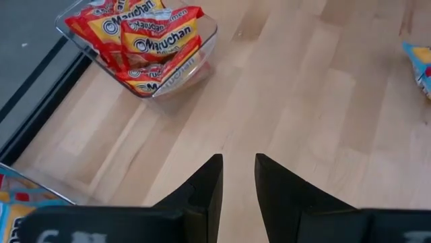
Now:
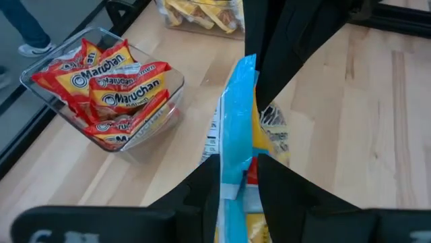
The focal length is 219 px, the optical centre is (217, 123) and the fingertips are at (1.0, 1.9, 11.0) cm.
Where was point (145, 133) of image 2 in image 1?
[176, 83]
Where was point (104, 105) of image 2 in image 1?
[135, 52]
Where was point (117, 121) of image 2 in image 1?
[148, 69]
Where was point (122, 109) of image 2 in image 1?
[153, 58]
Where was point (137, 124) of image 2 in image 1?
[167, 72]
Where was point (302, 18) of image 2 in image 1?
out of view
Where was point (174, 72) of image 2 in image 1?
[206, 19]
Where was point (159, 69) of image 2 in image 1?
[192, 14]
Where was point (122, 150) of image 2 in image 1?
[153, 96]
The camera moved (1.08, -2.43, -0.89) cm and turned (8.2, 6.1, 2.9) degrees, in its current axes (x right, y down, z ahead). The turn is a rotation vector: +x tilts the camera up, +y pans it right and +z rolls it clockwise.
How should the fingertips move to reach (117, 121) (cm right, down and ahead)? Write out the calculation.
Match in image 1: (148, 69)
Lens distortion: small
Without the rotation = (148, 69) rotated by (-8.2, -6.1, -2.9) degrees = (121, 104)
Disparity in y = 104 - 121 = -17 px
Pixels from centre = 104 - 123 = -19 px
Depth = (focal length × move down - pixels from centre × move ahead) / disparity = (219 × (-2.43) - (-19) × (-0.89)) / (-17) = (-532.17 - 16.91) / (-17) = -549.08 / (-17) = 32.3 cm
Right of the camera = (x - centre x) × depth / focal length = (117 - 217) × 32.3 / 219 = -14.7 cm
Down from the camera = (y - centre y) × depth / focal length = (121 - 123) × 32.3 / 219 = -0.3 cm
From the fingertips = (right, down, depth) - fingertips = (-14.7, -0.3, 32.3) - (1.0, 1.9, 11.0) = (-15.7, -2.2, 21.3) cm
Would closing now pinch that exact spot? no
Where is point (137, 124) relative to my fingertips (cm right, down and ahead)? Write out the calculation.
Match in image 1: (167, 72)
Lens distortion: small
Without the rotation = (167, 72) rotated by (-8.2, -6.1, -2.9) degrees = (141, 106)
Disparity in y = 106 - 124 = -18 px
Pixels from centre = 106 - 123 = -17 px
Depth = (focal length × move down - pixels from centre × move ahead) / disparity = (219 × (-2.43) - (-17) × (-0.89)) / (-18) = (-532.17 - 15.13) / (-18) = -547.3 / (-18) = 30.4 cm
Right of the camera = (x - centre x) × depth / focal length = (137 - 217) × 30.4 / 219 = -11.1 cm
Down from the camera = (y - centre y) × depth / focal length = (124 - 123) × 30.4 / 219 = 0.1 cm
From the fingertips = (right, down, depth) - fingertips = (-11.1, 0.1, 30.4) - (1.0, 1.9, 11.0) = (-12.1, -1.8, 19.4) cm
Would closing now pinch that exact spot? no
